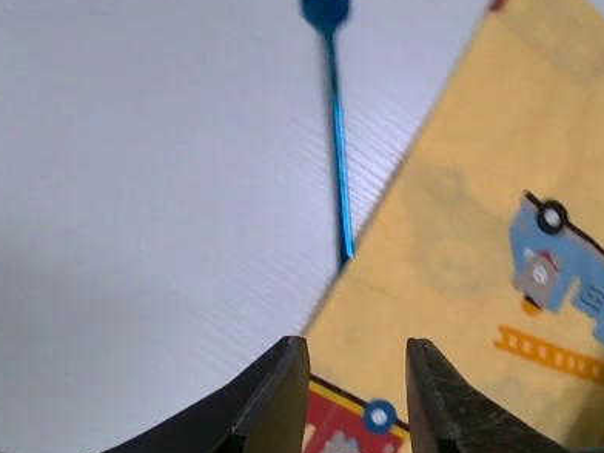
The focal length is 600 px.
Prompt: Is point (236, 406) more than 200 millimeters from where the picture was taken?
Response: no

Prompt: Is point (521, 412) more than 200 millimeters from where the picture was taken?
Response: yes

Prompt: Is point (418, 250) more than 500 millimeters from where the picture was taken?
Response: no

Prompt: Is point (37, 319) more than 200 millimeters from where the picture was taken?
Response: yes

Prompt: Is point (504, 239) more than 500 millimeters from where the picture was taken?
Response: no

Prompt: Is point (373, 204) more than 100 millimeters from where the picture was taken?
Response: yes

